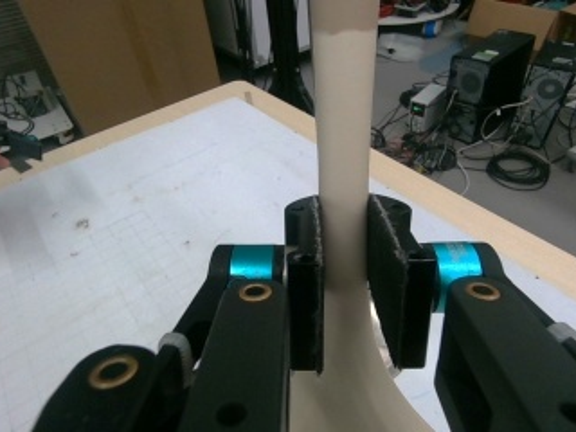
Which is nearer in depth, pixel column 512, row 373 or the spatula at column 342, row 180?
Pixel column 512, row 373

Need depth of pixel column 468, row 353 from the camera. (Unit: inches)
2.4 inches

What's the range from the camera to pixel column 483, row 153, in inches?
64.8 inches

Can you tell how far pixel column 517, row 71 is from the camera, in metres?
1.607 metres

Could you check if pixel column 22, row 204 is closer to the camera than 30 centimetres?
No

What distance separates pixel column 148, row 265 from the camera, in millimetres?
451 millimetres

